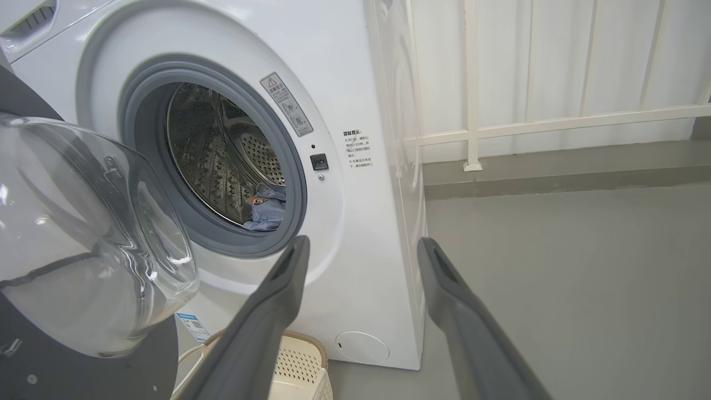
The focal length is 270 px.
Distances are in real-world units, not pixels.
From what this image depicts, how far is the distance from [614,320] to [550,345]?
0.143 metres

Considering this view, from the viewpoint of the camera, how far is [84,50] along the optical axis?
0.343 meters

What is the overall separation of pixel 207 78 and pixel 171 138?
0.748 ft

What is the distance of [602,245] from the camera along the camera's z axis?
696mm

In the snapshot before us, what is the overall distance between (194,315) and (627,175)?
52.62 inches

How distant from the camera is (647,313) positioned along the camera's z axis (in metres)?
0.500

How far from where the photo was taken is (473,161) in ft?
3.435

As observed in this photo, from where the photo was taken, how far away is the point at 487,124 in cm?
100.9

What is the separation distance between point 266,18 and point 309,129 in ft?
0.404

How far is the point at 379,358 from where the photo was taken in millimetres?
484

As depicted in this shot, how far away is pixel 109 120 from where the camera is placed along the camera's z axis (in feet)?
1.347

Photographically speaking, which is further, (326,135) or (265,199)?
(265,199)

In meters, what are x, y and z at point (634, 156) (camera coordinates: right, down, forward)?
(0.973, -0.148, 0.917)

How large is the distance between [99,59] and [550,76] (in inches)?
45.76

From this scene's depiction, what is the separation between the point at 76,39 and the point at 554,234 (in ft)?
3.556

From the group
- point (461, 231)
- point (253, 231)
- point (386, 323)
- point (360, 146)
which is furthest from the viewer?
point (461, 231)

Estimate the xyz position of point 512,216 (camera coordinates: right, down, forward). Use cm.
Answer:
(51.6, 5.9, 89.3)

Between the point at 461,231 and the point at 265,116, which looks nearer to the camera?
the point at 265,116

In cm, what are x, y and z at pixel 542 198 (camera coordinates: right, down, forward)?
(65.8, -0.4, 95.2)

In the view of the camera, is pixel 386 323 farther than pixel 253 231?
No

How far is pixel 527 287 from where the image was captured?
2.060 ft

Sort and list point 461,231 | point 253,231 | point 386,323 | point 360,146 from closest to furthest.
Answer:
point 360,146, point 386,323, point 253,231, point 461,231

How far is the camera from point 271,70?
0.315 m
